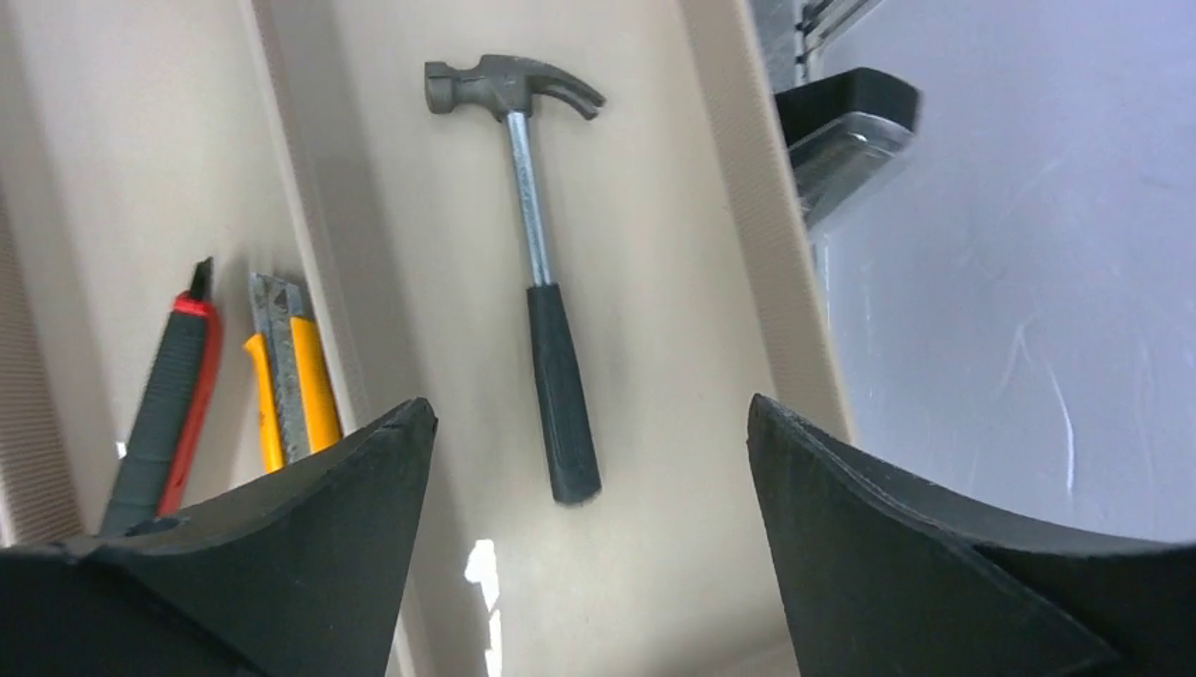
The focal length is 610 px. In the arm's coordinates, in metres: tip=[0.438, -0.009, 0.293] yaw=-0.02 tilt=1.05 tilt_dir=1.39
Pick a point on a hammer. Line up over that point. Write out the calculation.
Hammer: pixel (536, 282)
Going straight down, the gripper lands at: (530, 417)
Gap right in the image ≈ 0.000 m
Gap up in the image ≈ 0.051 m
Image right, in the arm's axes = (cos(yaw), sin(yaw)) = (cos(-0.02), sin(-0.02)) = (1.000, -0.020)
Image up, in the arm's axes = (-sin(yaw), cos(yaw)) = (0.020, 1.000)
Move = gap right × image right + gap up × image up = 0.000 × (1.000, -0.020) + 0.051 × (0.020, 1.000) = (0.001, 0.051) m
New position = tip + move = (0.438, -0.009) + (0.001, 0.051) = (0.439, 0.042) m
Distance to move = √(0.001² + 0.051²) = 0.051 m
Lined up already (within 0.02 m)? 0.051 ≥ 0.02, so no
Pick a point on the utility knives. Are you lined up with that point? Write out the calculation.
Utility knives: pixel (295, 378)
Going straight down, the gripper lands at: (530, 417)
Gap right in the image ≈ -0.093 m
Gap up in the image ≈ 0.016 m
Image right, in the arm's axes = (cos(yaw), sin(yaw)) = (cos(-0.02), sin(-0.02)) = (1.000, -0.020)
Image up, in the arm's axes = (-sin(yaw), cos(yaw)) = (0.020, 1.000)
Move = gap right × image right + gap up × image up = -0.093 × (1.000, -0.020) + 0.016 × (0.020, 1.000) = (-0.093, 0.018) m
New position = tip + move = (0.438, -0.009) + (-0.093, 0.018) = (0.345, 0.009) m
Distance to move = √((-0.093)² + 0.018²) = 0.095 m
Lined up (within 0.02 m)? 0.095 ≥ 0.02, so no
